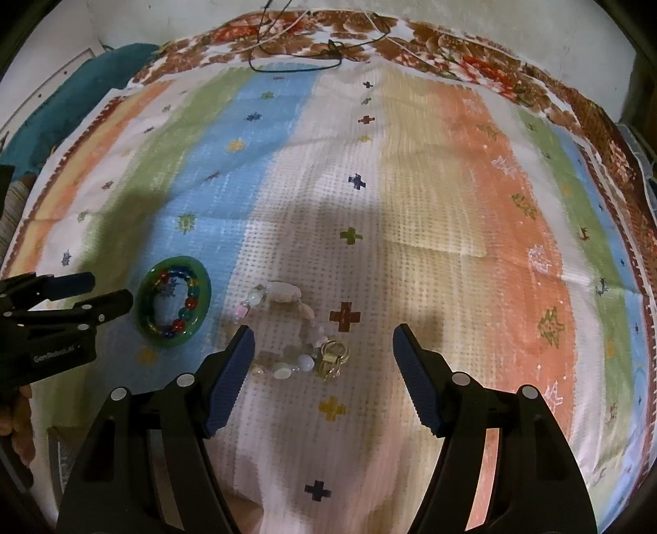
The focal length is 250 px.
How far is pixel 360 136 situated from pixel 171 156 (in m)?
0.222

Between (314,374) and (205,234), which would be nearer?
(314,374)

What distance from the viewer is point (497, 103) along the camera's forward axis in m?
0.326

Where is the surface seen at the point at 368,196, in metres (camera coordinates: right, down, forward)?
(0.033, -0.059, 0.200)

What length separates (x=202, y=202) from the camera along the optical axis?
20.2 cm

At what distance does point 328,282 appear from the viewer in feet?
0.553

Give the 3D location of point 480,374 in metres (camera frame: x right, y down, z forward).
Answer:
(0.105, 0.073, 0.140)

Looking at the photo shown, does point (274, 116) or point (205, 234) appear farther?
point (274, 116)

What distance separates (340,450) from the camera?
12.1 centimetres

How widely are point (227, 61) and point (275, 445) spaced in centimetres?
65.5

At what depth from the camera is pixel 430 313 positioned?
0.159m

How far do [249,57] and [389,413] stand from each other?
2.111 ft

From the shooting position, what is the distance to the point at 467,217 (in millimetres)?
195

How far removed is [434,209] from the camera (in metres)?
0.198

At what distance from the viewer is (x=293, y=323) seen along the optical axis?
6.16 inches

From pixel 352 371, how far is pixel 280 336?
0.163ft
